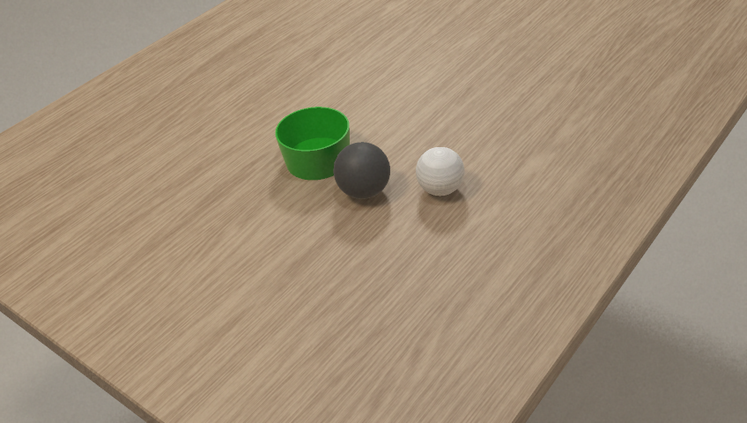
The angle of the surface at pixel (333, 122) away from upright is 6°.
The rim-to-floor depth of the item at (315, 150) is 4.4 cm.
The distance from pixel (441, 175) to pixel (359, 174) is 9.2 cm.
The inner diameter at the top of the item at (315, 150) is 8.8 cm.
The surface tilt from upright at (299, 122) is 6°.
